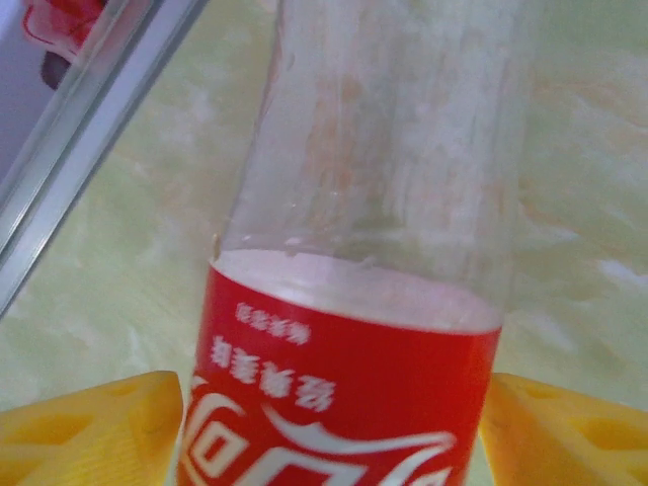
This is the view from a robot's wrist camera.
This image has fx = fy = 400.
depth to the point at (21,278) ... 146 millimetres.
the metal rail @ (70,172) depth ... 143 millimetres.
depth of the red label @ (345,395) ... 64 millimetres.
larger camera distance the point at (261,80) or the point at (285,414) ... The point at (261,80).
the point at (253,129) depth estimate ... 122 millimetres.
the point at (371,358) camera range ... 64 millimetres.
the point at (244,322) depth ... 68 millimetres.
distance between the metal rail @ (70,172) and the red label @ (345,395) ... 134 millimetres.
